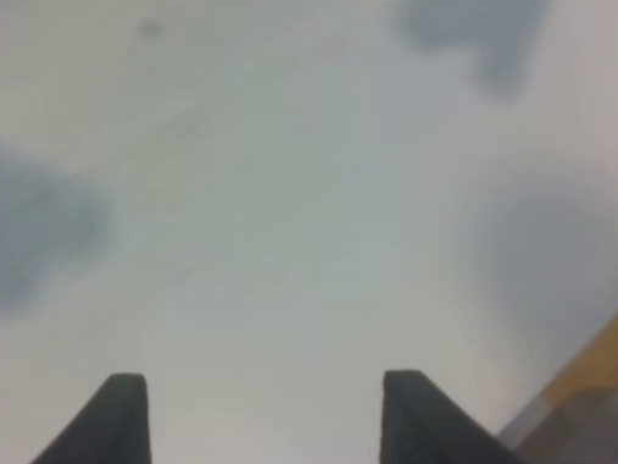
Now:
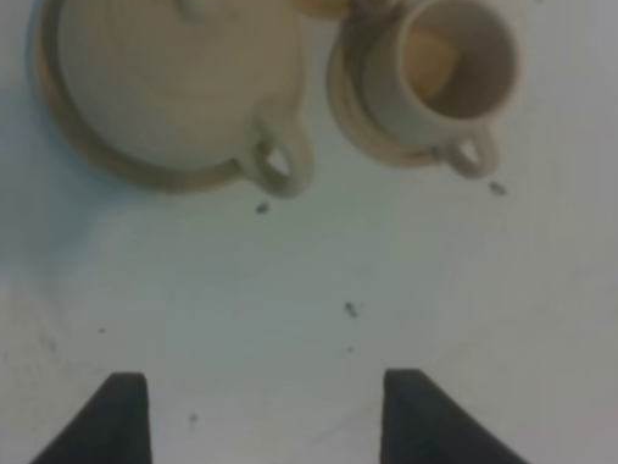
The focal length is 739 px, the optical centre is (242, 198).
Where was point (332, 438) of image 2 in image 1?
[151, 140]
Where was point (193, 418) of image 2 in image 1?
[3, 116]
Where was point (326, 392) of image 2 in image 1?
[144, 97]
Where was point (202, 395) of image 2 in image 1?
[13, 95]
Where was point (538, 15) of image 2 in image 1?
out of view
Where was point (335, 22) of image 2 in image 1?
out of view
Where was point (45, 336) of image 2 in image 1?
out of view
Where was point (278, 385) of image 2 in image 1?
[94, 88]
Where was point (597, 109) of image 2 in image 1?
out of view
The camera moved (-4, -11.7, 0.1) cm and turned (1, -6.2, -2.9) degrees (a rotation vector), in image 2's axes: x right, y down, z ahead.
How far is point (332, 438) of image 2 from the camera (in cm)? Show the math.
In image 1: (151, 140)
Lens distortion: small
Corrected for the turn = (151, 140) rotated by (-1, 6.2, 2.9) degrees = (234, 151)
Parallax in y = 151 - 438 = -287 px
Pixels from centre = 151 - 198 = -47 px
Depth = (focal length · move down - pixels from centre · move ahead) / parallax = (739 · (-11.7) - (-47) · 0.1) / (-287) = (-8646.3 - (-4.7)) / (-287) = -8641.6 / (-287) = 30.1 cm
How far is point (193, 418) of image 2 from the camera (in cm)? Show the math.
In image 1: (3, 116)
Lens distortion: small
Corrected for the turn = (3, 116) rotated by (-1, 6.2, 2.9) degrees = (93, 122)
Parallax in y = 122 - 418 = -296 px
Pixels from centre = 122 - 198 = -76 px
Depth = (focal length · move down - pixels from centre · move ahead) / parallax = (739 · (-11.7) - (-76) · 0.1) / (-296) = (-8646.3 - (-7.6)) / (-296) = -8638.7 / (-296) = 29.2 cm
